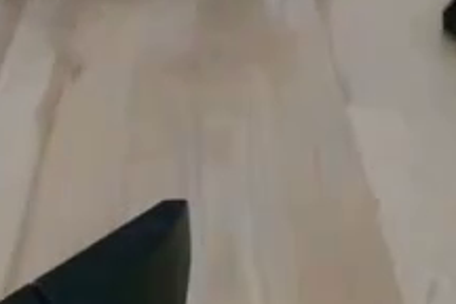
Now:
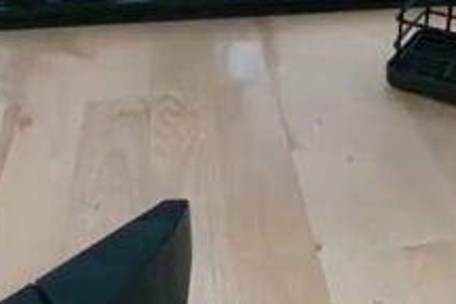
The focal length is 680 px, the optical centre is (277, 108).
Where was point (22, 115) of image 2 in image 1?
[72, 63]
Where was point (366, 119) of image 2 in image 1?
[422, 69]
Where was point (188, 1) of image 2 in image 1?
out of view
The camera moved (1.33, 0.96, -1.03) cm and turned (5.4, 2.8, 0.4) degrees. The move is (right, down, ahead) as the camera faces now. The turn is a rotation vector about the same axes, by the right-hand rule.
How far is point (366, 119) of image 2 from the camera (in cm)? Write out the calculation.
In image 1: (422, 69)
Lens distortion: small
Corrected for the turn = (422, 69) rotated by (-5.4, -2.8, -0.4) degrees = (387, 132)
Disparity in x = 387 - 366 = 21 px
Pixels from centre = 387 - 277 = 110 px
Depth = (focal length × move right - pixels from centre × move ahead) / disparity = (680 × 1.33 - 110 × (-1.03)) / 21 = (904.4 - (-113.3)) / 21 = 1017.7 / 21 = 48.5 cm
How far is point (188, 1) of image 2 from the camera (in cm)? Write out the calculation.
In image 1: out of view, so can't triangulate
Depth by eye ≈ 61.8 cm
